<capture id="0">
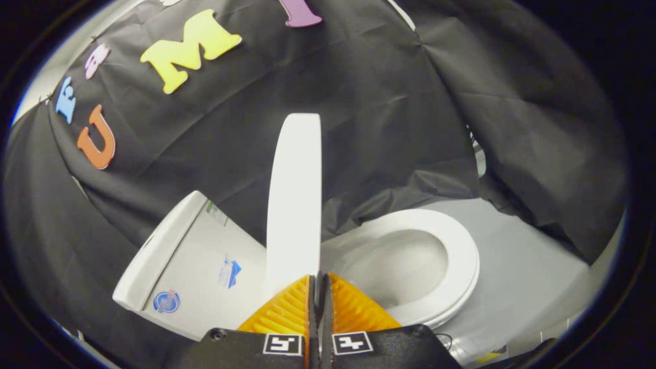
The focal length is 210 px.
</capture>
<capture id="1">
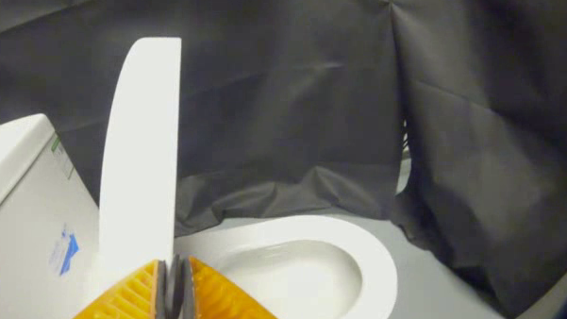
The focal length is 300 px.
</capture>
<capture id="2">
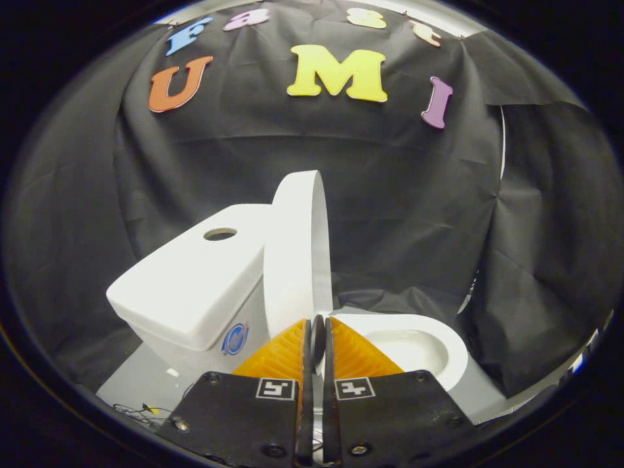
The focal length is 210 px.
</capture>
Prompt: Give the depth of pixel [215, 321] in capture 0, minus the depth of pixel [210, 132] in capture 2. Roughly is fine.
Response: -46 centimetres

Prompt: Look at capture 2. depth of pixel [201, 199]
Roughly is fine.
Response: 85 centimetres

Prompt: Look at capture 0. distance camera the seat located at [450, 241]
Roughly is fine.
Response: 37 centimetres

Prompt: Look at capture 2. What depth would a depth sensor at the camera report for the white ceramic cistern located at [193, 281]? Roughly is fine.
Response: 17 centimetres

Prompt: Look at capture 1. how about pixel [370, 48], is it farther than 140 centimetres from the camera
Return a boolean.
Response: false

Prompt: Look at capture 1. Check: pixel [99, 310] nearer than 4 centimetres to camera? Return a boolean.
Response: false

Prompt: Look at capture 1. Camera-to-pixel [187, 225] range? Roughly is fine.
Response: 114 centimetres

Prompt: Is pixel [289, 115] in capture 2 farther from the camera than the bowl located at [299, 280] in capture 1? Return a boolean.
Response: true

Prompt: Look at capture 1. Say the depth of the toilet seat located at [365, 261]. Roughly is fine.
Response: 49 centimetres

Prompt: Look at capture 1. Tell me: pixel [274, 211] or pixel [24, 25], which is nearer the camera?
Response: pixel [24, 25]

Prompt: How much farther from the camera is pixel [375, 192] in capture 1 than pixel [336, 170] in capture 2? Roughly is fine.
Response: 44 centimetres

